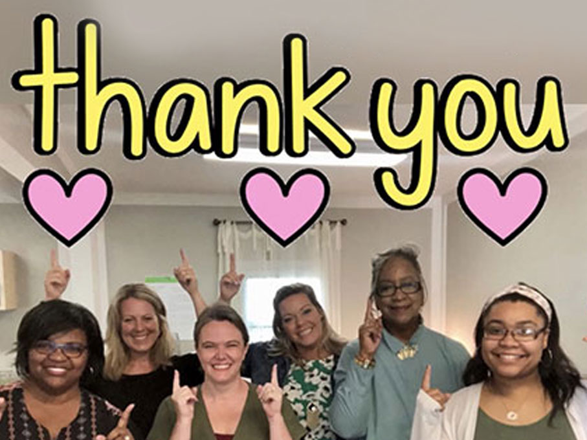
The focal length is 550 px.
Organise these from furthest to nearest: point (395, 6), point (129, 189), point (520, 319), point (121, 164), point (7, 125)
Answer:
point (129, 189)
point (121, 164)
point (7, 125)
point (520, 319)
point (395, 6)

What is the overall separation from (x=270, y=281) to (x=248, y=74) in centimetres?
266

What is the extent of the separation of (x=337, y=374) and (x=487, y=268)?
162 centimetres

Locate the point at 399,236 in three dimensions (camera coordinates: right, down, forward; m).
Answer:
(0.73, 0.11, 3.81)

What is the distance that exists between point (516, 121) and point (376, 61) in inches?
11.7

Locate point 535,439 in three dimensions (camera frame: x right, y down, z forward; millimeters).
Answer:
(484, 440, 1113)

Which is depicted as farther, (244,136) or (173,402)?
(244,136)

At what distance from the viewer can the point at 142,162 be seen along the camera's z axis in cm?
234

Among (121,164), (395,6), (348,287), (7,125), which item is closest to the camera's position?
(395,6)

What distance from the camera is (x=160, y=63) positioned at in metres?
1.12

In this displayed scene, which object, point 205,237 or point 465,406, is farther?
point 205,237

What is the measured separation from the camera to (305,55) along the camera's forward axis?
3.25ft

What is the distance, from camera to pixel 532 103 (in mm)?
1393

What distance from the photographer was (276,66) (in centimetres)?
114

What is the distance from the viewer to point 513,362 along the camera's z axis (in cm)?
111

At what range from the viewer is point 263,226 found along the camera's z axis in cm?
116

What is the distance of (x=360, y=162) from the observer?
226 cm

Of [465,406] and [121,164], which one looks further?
[121,164]

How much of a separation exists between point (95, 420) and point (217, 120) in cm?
67

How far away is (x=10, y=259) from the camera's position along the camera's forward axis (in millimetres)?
3253

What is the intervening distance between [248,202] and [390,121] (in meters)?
0.33

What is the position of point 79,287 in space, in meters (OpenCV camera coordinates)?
(-1.12, 0.35, 2.90)

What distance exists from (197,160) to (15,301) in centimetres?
175
